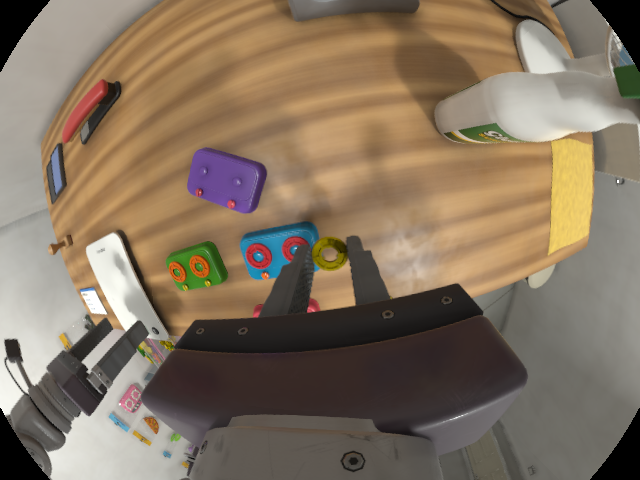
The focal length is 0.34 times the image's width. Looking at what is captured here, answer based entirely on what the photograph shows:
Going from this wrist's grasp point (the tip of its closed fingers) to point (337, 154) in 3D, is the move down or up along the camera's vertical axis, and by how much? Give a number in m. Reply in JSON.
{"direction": "up", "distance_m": 0.100}

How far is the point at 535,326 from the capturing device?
837 mm

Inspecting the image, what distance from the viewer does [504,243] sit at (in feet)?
0.769

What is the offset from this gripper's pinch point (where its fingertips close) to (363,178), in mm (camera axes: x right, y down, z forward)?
(38, -76, 36)

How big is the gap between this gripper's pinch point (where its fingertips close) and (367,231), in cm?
7.4

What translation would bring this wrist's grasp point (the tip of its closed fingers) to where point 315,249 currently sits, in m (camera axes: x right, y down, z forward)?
(-0.012, -0.003, -0.005)

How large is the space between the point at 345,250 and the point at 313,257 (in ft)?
0.090

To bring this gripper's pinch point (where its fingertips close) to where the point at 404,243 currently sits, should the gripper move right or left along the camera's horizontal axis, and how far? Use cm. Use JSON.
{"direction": "right", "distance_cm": 9.1}

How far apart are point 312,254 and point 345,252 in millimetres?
28

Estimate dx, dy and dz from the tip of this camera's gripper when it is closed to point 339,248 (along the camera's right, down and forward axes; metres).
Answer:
(0.008, -0.004, -0.006)

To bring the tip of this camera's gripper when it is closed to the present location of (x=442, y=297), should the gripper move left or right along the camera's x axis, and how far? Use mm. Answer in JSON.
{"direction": "right", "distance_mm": 33}

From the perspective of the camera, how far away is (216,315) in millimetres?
296

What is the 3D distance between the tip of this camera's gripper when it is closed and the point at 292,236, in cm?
5.8

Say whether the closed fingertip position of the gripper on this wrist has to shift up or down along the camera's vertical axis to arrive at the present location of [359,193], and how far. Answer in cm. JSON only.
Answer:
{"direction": "up", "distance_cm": 6.1}

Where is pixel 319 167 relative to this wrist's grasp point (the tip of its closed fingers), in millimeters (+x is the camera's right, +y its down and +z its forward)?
(-9, -87, 34)

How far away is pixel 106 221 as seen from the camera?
0.835 feet

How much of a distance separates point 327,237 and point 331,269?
0.029 metres

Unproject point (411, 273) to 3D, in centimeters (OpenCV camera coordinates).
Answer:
(11.5, 4.2, 25.5)

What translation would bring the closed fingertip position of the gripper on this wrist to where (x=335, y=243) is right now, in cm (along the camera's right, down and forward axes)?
(0.4, -0.8, -0.7)

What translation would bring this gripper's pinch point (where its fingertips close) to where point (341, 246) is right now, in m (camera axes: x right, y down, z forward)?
(0.009, -0.006, -0.007)
